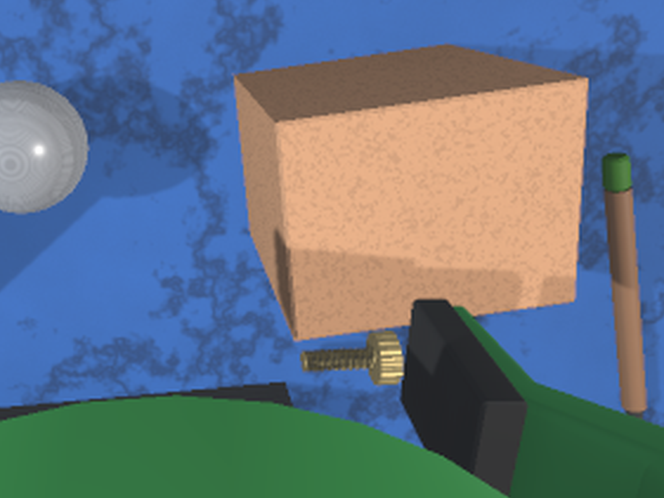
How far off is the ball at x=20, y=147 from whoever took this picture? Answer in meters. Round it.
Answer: 0.18 meters
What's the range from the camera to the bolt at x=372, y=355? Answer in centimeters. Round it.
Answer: 26 centimeters
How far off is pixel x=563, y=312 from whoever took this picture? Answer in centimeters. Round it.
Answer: 29 centimeters
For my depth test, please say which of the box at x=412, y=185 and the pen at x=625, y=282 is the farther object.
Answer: the pen
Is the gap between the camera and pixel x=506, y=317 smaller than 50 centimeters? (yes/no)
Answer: yes
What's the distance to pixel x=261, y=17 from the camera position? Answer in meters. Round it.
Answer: 0.22 meters
